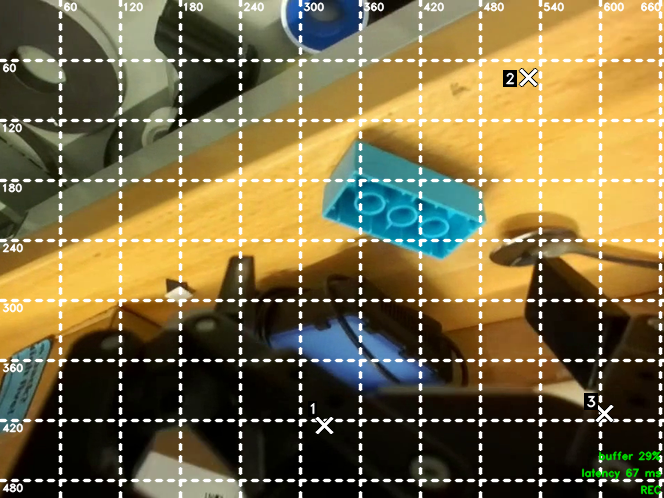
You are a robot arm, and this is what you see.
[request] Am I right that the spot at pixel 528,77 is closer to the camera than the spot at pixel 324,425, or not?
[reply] no
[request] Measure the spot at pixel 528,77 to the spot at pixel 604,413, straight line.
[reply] about 16.4 cm
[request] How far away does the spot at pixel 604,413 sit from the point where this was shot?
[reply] about 8.2 cm
